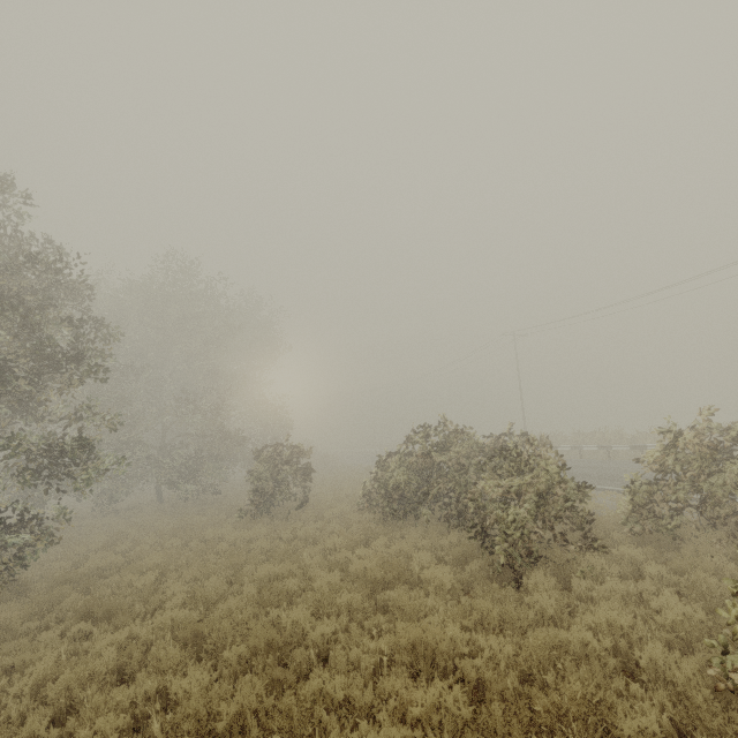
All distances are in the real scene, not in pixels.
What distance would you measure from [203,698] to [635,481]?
31.6 ft

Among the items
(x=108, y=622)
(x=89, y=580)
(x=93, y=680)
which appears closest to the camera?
(x=93, y=680)

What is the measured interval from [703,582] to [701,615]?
41.4 inches

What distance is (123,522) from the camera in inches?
752

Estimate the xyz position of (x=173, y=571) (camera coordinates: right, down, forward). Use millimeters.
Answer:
(-5558, 5754, 10492)

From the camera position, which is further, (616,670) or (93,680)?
(93,680)

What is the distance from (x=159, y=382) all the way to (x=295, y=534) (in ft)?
54.5

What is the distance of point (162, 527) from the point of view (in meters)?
16.4

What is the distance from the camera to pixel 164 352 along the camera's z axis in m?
28.7

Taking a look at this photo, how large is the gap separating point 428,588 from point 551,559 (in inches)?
105

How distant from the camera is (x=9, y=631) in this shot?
26.2 ft

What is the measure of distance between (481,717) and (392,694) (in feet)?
3.53

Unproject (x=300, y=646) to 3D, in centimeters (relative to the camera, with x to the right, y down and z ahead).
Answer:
(-118, 479, 637)

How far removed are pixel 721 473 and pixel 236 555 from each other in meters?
11.8

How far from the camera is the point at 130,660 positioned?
259 inches

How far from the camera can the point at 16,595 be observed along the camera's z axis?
9695mm

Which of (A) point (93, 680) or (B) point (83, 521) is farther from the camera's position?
(B) point (83, 521)

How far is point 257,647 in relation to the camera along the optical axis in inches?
225

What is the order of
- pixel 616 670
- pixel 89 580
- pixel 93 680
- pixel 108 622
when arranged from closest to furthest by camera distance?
pixel 616 670, pixel 93 680, pixel 108 622, pixel 89 580

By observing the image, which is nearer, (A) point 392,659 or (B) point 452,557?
(A) point 392,659

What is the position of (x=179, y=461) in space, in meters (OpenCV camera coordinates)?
(-11.30, 5.53, 21.98)
